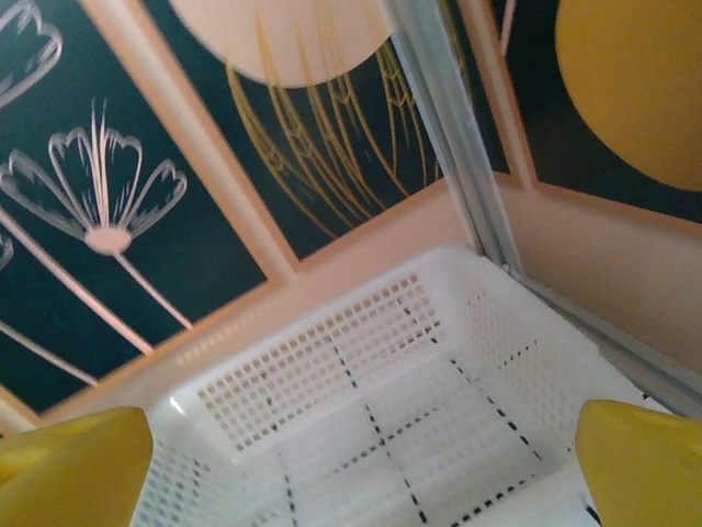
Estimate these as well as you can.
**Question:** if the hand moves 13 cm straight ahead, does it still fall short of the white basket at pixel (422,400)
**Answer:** Yes.

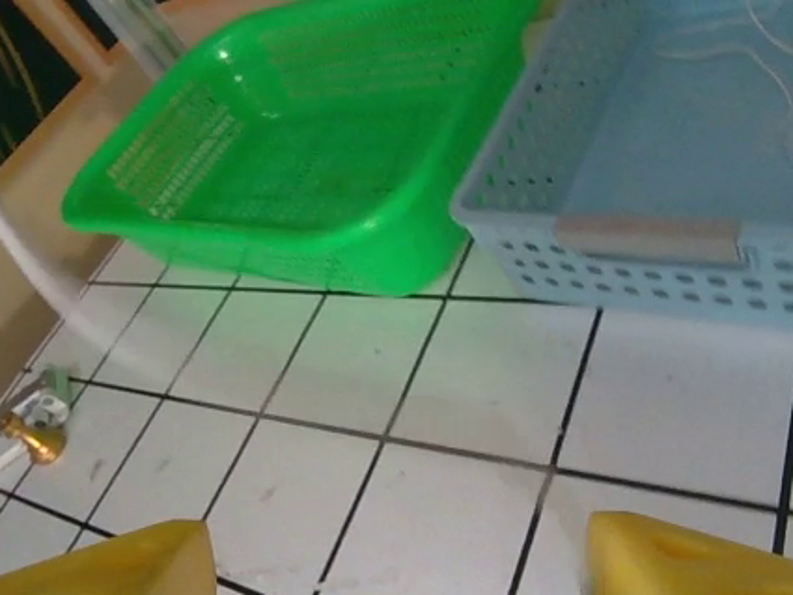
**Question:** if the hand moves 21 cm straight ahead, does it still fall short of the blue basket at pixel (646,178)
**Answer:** Yes.

